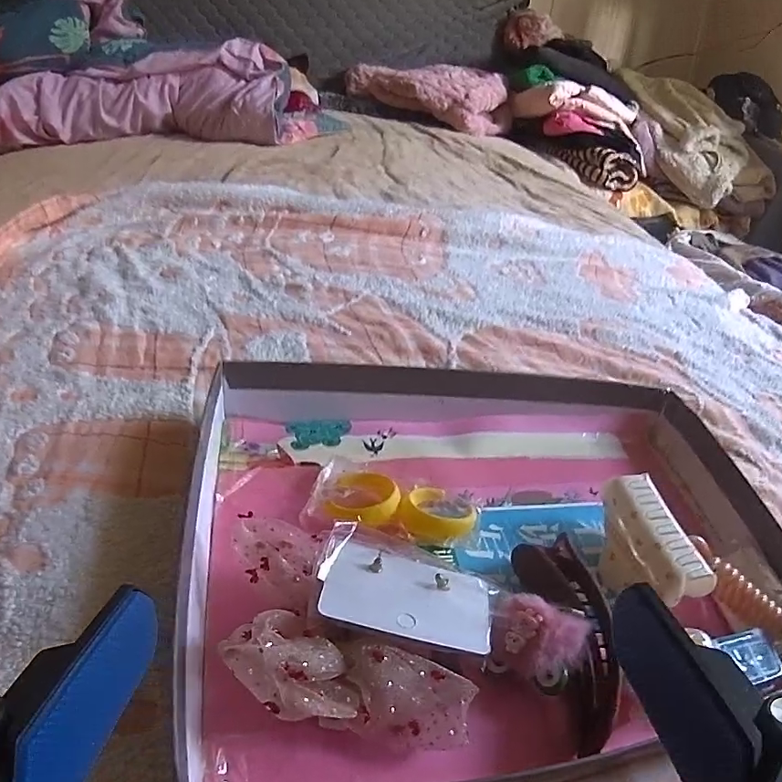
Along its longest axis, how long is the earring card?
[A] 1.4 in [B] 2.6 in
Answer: B
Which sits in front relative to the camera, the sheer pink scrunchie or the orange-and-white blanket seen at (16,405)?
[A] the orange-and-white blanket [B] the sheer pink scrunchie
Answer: B
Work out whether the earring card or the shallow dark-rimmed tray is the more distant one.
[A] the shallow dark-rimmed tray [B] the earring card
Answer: A
